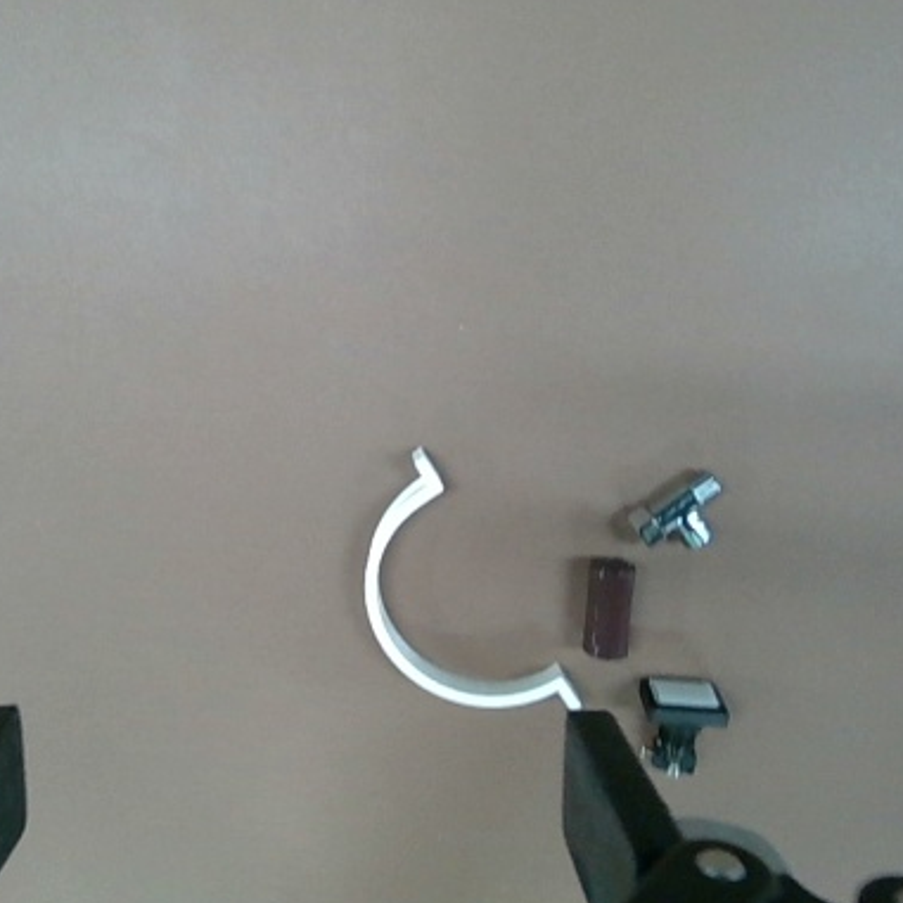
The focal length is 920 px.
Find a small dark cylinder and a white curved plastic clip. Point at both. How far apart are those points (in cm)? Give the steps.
Small dark cylinder: at (610, 593), depth ≈ 58.5 cm
White curved plastic clip: at (551, 683), depth ≈ 60.5 cm
Offset across the image ≈ 7.2 cm
Depth offset = 60.5 - 58.5 = 2.0 cm
Distance = √(offset across the image² + depth offset²) = √(7.2² + 2.0²) = 7.5 cm
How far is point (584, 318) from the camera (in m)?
0.581
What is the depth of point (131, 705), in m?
0.650
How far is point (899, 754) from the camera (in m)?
0.612
